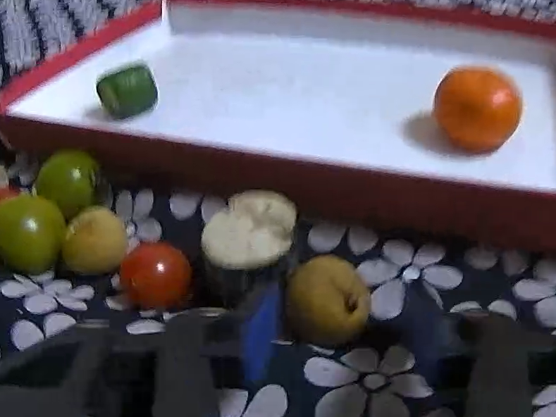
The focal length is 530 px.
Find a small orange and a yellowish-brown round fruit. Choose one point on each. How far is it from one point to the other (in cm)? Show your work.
Small orange: at (476, 107), depth ≈ 23.9 cm
Yellowish-brown round fruit: at (328, 294), depth ≈ 16.2 cm
Gap in the image plane ≈ 9.5 cm
Depth gap = 23.9 - 16.2 = 7.7 cm
Distance = √(gap in the image plane² + depth gap²) = √(9.5² + 7.7²) = 12.2 cm
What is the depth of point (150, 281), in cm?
17.1
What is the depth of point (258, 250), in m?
0.17
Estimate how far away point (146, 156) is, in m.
0.22
